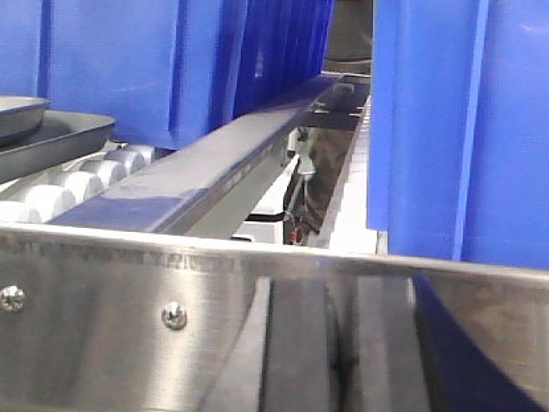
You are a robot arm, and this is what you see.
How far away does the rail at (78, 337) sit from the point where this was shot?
22.6 cm.
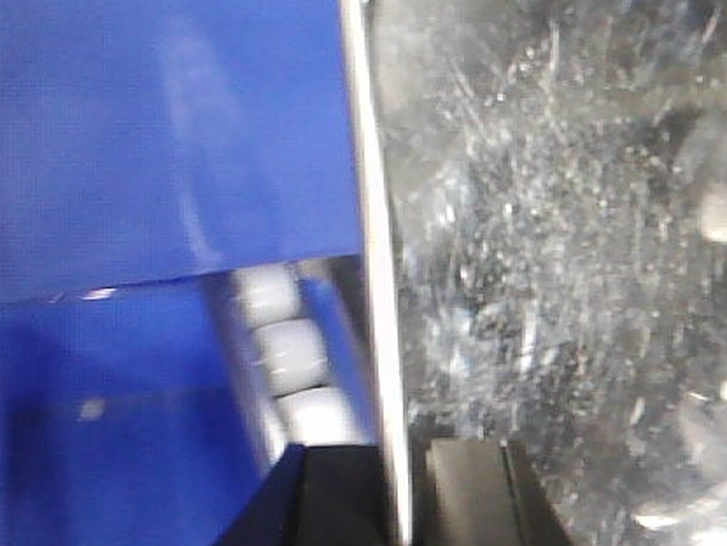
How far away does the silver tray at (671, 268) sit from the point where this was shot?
17.8 cm.
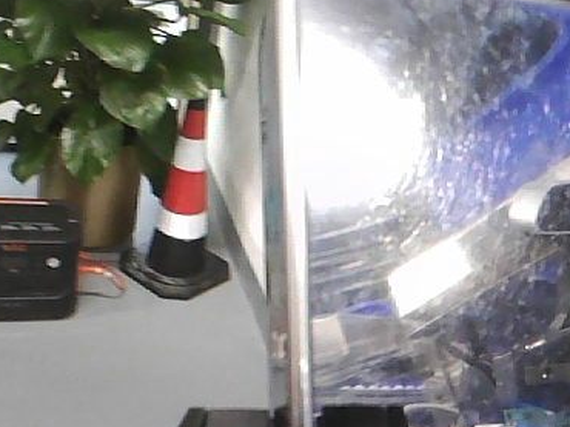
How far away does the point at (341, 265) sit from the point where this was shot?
17.4 cm.
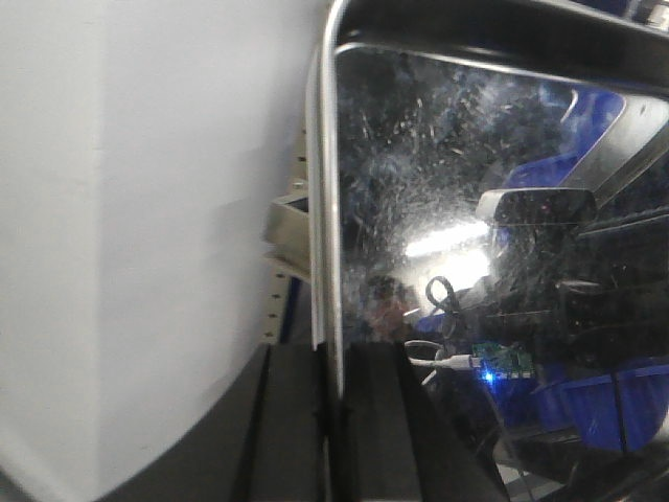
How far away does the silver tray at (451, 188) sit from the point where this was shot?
19.5 cm.
